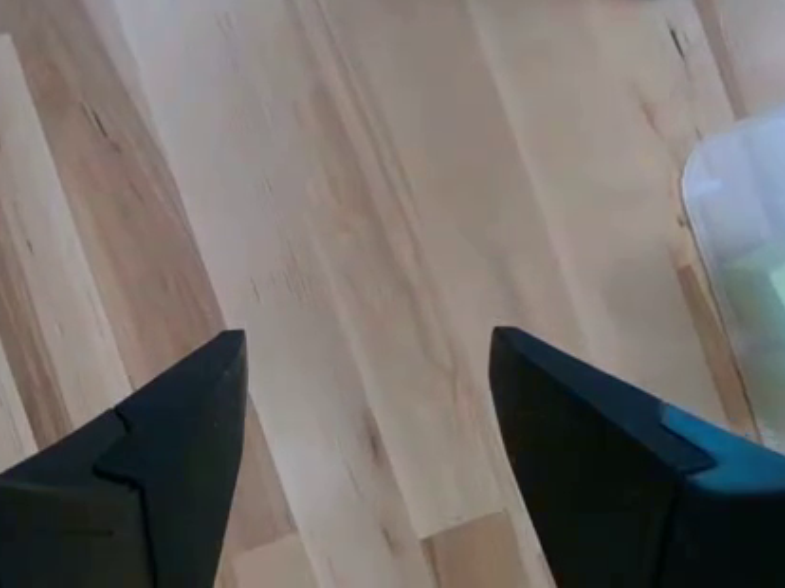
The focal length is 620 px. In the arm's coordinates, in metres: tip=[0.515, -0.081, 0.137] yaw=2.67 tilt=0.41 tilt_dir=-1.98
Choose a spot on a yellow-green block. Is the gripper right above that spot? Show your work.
Yellow-green block: at (770, 306)
Where the gripper would land: (353, 311)
Error right in the image ≈ 0.146 m
Error up in the image ≈ 0.004 m
Image right, in the arm's axes = (cos(yaw), sin(yaw)) = (cos(2.67), sin(2.67)) = (-0.891, 0.454)
Image up, in the arm's axes = (-sin(yaw), cos(yaw)) = (-0.454, -0.891)
Move = error right · image right + error up · image up = 0.146 · (-0.891, 0.454) + 0.004 · (-0.454, -0.891) = (-0.132, 0.063) m
Target = tip + move = (0.515, -0.081) + (-0.132, 0.063) = (0.383, -0.018) m
Distance to move = √((-0.132)² + 0.063²) = 0.146 m
Lined up (within 0.02 m)? 0.146 ≥ 0.02, so no
